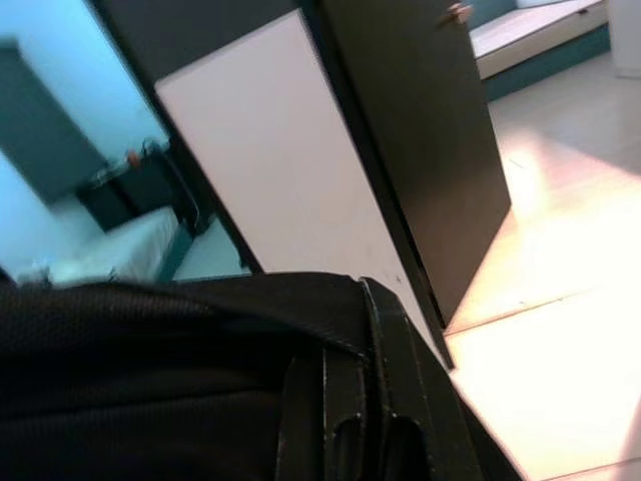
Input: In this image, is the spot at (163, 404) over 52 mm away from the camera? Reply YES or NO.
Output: YES
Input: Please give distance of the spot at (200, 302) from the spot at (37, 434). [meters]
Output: 0.043
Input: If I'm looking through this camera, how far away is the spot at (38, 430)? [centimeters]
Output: 8.2
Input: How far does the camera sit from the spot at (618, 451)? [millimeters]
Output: 849
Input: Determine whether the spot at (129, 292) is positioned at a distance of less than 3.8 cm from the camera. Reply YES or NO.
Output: NO
